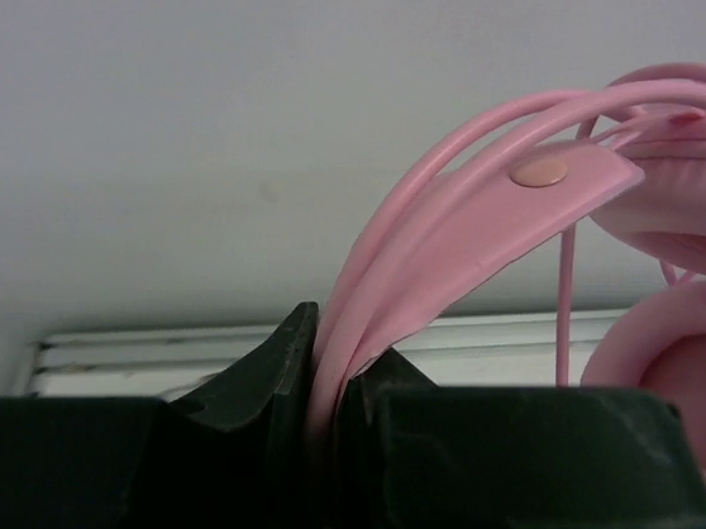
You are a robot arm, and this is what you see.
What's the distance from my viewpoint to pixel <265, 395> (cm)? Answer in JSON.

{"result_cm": 8.0}

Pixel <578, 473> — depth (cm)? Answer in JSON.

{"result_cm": 3.1}

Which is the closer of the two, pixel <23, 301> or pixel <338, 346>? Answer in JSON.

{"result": "pixel <338, 346>"}

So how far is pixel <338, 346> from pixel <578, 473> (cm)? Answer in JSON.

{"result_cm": 6.5}

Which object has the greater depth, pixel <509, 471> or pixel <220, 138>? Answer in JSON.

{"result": "pixel <220, 138>"}

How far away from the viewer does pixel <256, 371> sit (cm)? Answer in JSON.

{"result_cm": 9.2}

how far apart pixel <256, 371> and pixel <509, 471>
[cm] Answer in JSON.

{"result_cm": 6.8}

